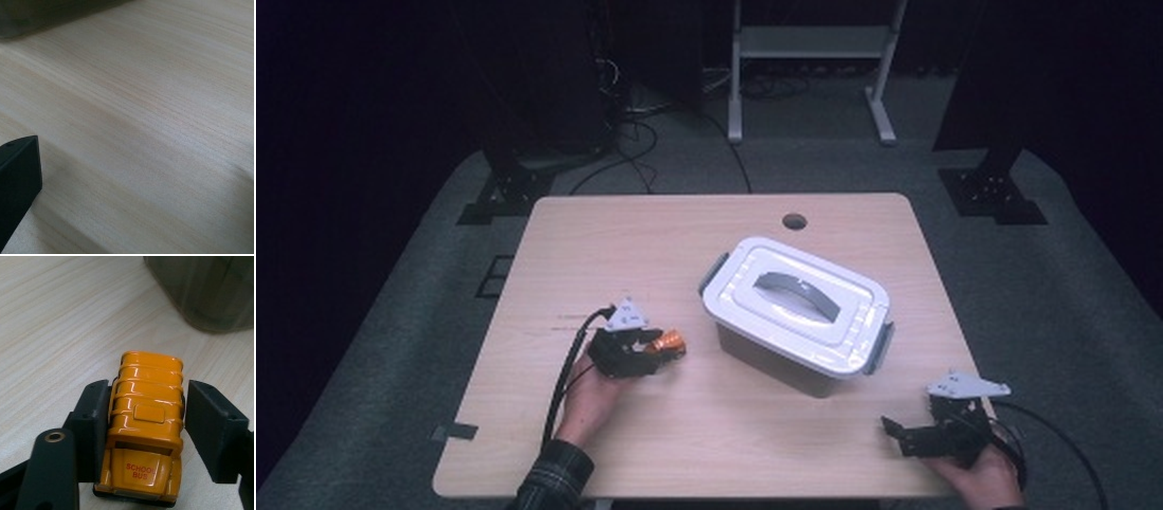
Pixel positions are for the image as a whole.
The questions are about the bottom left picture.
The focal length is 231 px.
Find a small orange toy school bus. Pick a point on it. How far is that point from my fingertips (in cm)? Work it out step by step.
Where the fingertips would meet: pixel (147, 398), depth ≈ 11.4 cm
Small orange toy school bus: pixel (146, 425), depth ≈ 8.5 cm
Ahead = object depth - fingertip depth = 8.5 - 11.4 = -2.9 cm
Right of the fingertips ≈ -0.3 cm
Down from the fingertips ≈ 0.8 cm
Total distance = √(ahead² + right² + down²) = √((-2.9)² + (-0.3)² + 0.8²) = 3.0 cm
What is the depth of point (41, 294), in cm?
18.2
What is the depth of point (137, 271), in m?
0.206
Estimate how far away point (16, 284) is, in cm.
18.7
